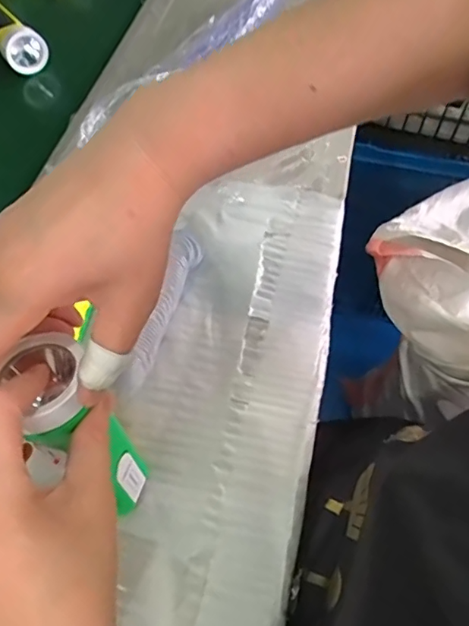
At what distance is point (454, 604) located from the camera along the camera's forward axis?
0.196 m

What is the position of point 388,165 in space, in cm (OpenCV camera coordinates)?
(27.4, -26.3, 87.4)

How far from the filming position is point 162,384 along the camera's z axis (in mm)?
434

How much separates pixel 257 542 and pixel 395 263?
38.6 cm

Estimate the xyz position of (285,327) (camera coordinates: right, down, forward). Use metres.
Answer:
(0.047, 0.013, 0.458)

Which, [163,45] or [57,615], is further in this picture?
[163,45]

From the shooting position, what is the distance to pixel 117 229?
220mm

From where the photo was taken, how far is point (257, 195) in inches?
21.43

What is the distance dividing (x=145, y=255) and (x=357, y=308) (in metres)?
1.027

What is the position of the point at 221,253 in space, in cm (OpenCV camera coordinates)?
(-1.2, -6.0, 50.3)

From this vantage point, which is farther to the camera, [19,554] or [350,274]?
[350,274]

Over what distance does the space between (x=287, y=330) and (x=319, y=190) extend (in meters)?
0.181

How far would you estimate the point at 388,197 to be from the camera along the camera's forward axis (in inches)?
37.77

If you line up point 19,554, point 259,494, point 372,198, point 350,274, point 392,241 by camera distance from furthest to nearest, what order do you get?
point 350,274
point 372,198
point 392,241
point 259,494
point 19,554

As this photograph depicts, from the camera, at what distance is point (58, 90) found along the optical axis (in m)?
0.702

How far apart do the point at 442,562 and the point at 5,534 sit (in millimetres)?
177

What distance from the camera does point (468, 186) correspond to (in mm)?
653

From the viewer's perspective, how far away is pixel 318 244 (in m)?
0.509

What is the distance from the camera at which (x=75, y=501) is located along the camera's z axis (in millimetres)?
243

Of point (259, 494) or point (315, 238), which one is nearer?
point (259, 494)

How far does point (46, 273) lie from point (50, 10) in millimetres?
771

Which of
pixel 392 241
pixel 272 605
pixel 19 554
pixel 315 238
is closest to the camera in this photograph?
pixel 19 554

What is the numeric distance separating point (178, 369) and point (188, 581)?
0.161 metres
